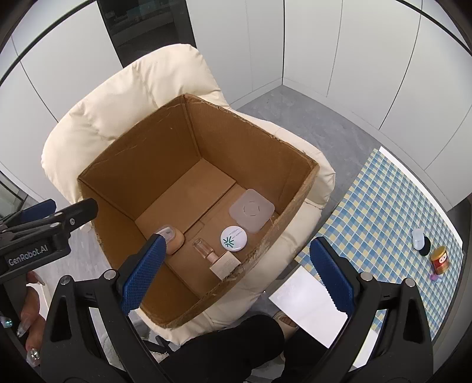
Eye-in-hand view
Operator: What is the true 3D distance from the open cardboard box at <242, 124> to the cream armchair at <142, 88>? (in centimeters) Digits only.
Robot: 30.3
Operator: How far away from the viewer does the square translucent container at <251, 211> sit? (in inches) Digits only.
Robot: 15.6
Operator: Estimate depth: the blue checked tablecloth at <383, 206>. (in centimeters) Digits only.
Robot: 34.8
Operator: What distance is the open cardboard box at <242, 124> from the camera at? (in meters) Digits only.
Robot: 0.280
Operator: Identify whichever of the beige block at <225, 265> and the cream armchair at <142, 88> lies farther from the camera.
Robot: cream armchair
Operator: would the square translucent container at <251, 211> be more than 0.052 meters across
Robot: Yes
